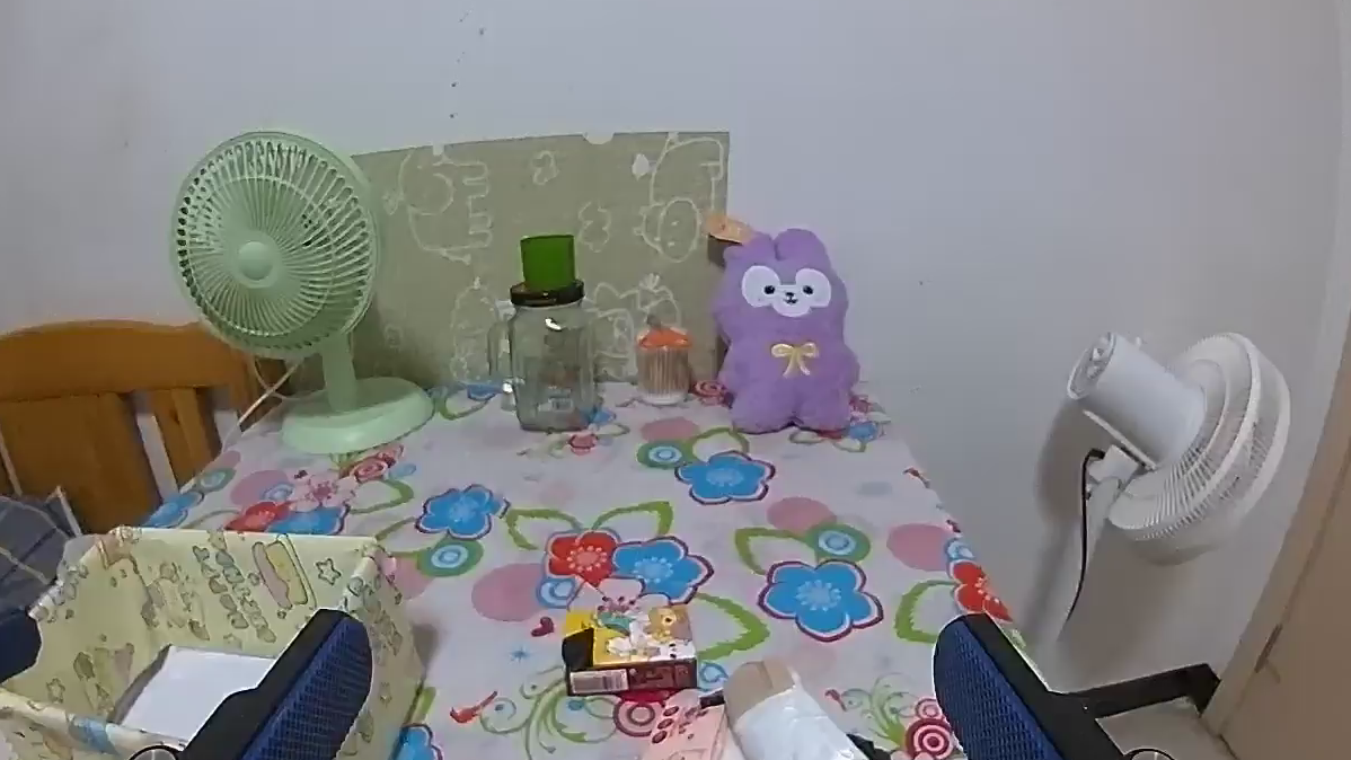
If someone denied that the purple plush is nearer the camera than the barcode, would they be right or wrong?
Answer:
right
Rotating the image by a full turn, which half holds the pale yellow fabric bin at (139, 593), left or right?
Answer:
left
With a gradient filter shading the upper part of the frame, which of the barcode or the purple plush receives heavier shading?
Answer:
the purple plush
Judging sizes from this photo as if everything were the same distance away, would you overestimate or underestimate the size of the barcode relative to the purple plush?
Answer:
overestimate
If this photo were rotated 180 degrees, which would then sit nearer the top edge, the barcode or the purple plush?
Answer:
the barcode
